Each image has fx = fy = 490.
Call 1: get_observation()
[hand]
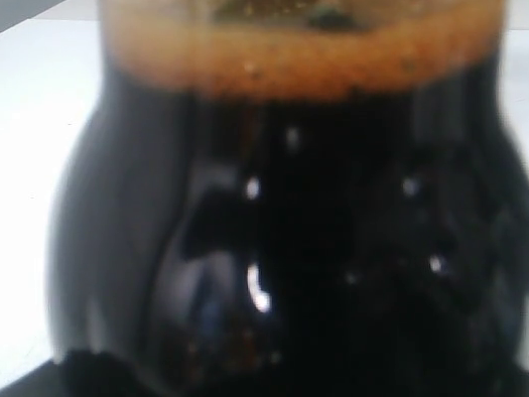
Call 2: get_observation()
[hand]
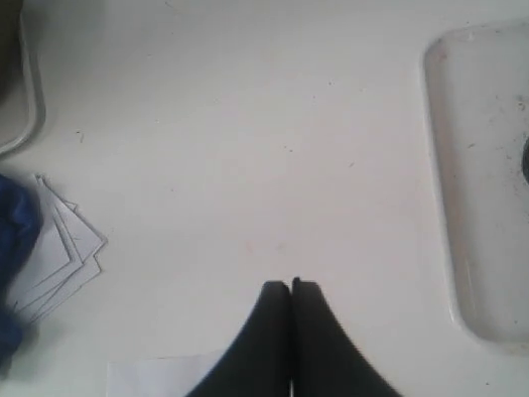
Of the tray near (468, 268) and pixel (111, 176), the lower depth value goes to the tray near (468, 268).
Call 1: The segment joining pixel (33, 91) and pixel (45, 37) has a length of 0.16 m.
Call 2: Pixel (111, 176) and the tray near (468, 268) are 0.32 m apart.
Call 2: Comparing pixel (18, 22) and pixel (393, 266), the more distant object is pixel (18, 22).
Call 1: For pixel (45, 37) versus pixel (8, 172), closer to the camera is pixel (8, 172).
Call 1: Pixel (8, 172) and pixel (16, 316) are 0.14 m apart.
